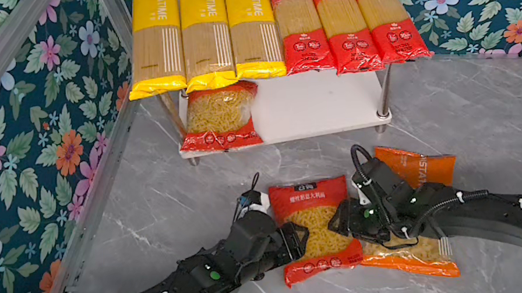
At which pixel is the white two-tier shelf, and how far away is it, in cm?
(289, 108), 102.4 cm
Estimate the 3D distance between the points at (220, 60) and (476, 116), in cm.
70.2
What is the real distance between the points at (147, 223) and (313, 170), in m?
0.379
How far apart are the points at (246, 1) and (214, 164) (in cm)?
41.7
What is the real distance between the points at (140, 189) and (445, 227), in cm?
69.8
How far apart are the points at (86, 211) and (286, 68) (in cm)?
64.9
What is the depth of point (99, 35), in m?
1.082
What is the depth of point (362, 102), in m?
1.056
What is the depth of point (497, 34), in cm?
120.8
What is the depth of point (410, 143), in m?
1.064
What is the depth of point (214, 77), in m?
0.705
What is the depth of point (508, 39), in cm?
122.3
